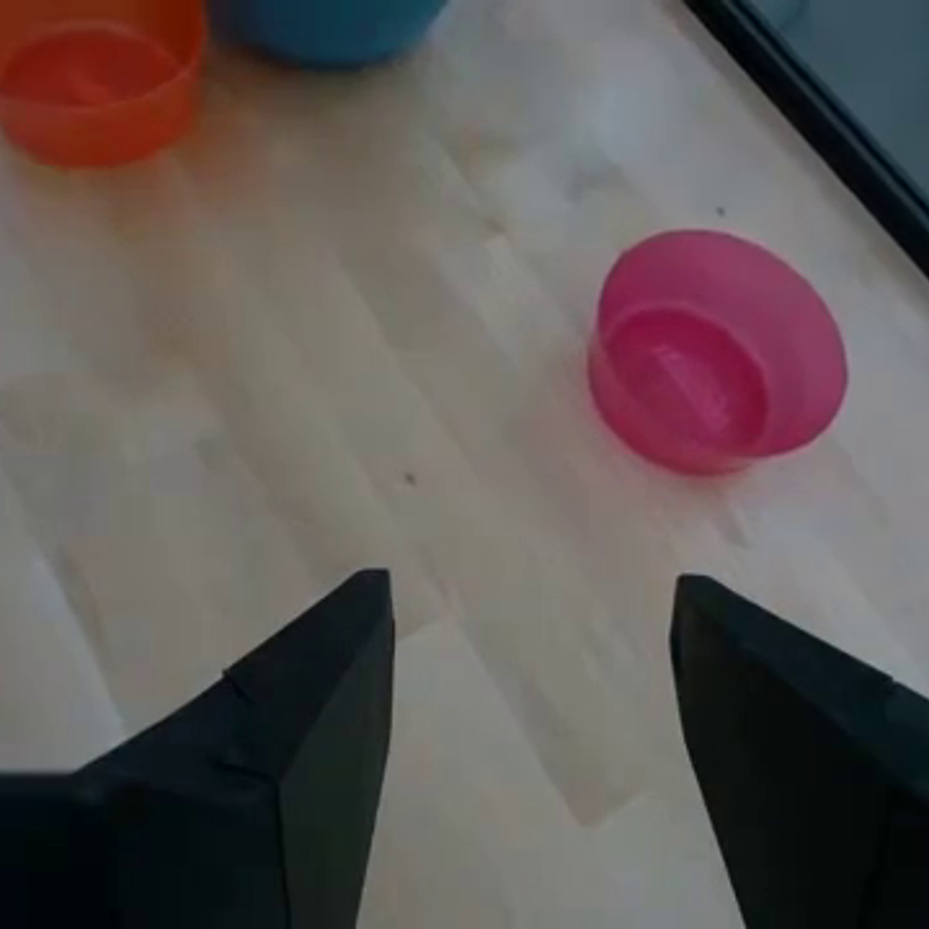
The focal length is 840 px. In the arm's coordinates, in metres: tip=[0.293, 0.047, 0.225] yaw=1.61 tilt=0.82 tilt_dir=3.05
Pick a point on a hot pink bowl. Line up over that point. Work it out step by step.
Hot pink bowl: at (716, 352)
Where the gripper would land: (388, 782)
Error right in the picture ≈ 0.159 m
Error up in the picture ≈ 0.207 m
Picture right, in the arm's axes = (cos(yaw), sin(yaw)) = (cos(1.61), sin(1.61)) = (-0.039, 0.999)
Picture up, in the arm's axes = (-sin(yaw), cos(yaw)) = (-0.999, -0.039)
Move = error right × picture right + error up × picture up = 0.159 × (-0.039, 0.999) + 0.207 × (-0.999, -0.039) = (-0.213, 0.151) m
Target = tip + move = (0.293, 0.047) + (-0.213, 0.151) = (0.080, 0.198) m
Distance to move = √((-0.213)² + 0.151²) = 0.261 m
Lined up before moving (within 0.02 m)? 0.261 ≥ 0.02, so no
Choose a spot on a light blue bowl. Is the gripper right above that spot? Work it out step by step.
Light blue bowl: at (298, 42)
Where the gripper would land: (388, 782)
Error right in the picture ≈ -0.060 m
Error up in the picture ≈ 0.346 m
Picture right, in the arm's axes = (cos(yaw), sin(yaw)) = (cos(1.61), sin(1.61)) = (-0.039, 0.999)
Picture up, in the arm's axes = (-sin(yaw), cos(yaw)) = (-0.999, -0.039)
Move = error right × picture right + error up × picture up = -0.060 × (-0.039, 0.999) + 0.346 × (-0.999, -0.039) = (-0.343, -0.073) m
Target = tip + move = (0.293, 0.047) + (-0.343, -0.073) = (-0.050, -0.026) m
Distance to move = √((-0.343)² + (-0.073)²) = 0.351 m
Lined up (within 0.02 m)? 0.351 ≥ 0.02, so no
